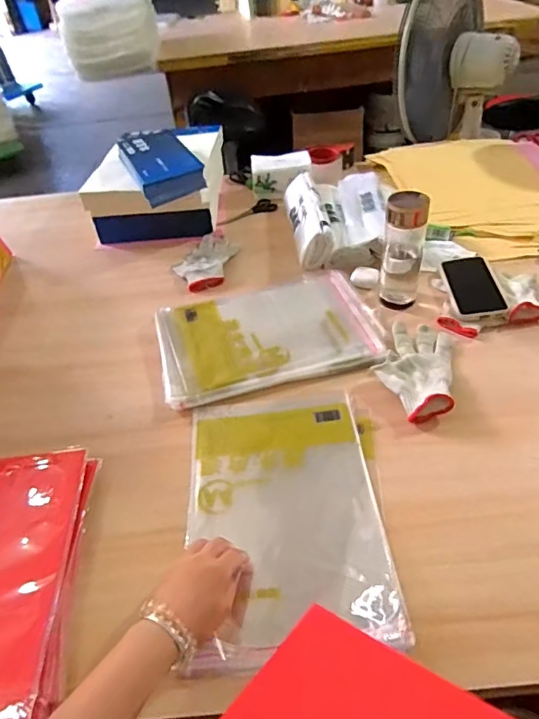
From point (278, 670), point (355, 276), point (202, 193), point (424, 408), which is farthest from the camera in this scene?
point (202, 193)

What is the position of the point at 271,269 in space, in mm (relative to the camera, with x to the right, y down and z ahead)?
(3, -176, 949)

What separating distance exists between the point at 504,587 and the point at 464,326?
1.305ft

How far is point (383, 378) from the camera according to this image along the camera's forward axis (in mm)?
691

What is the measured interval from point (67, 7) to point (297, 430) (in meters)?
2.360

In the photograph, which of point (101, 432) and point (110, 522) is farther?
point (101, 432)

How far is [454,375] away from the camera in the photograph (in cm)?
70.6

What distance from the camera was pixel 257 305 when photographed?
86.5 cm

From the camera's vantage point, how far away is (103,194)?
3.311 ft

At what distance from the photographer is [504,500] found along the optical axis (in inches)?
22.45

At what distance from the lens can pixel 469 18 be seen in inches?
51.39

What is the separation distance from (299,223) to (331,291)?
205 mm

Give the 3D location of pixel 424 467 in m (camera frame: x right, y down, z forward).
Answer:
(0.192, 0.135, 0.602)

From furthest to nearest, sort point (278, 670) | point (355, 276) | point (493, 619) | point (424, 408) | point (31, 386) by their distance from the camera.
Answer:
point (355, 276) > point (31, 386) > point (424, 408) > point (493, 619) > point (278, 670)

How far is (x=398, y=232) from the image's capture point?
774 millimetres

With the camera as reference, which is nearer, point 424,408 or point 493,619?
point 493,619

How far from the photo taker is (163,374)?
74.3 cm

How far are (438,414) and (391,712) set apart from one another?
350 millimetres

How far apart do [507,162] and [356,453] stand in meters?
0.899

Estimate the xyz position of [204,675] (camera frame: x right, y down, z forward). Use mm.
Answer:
(-62, 300, 461)

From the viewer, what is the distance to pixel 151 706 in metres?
0.447

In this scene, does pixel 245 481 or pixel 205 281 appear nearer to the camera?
pixel 245 481

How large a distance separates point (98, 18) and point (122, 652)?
2490mm
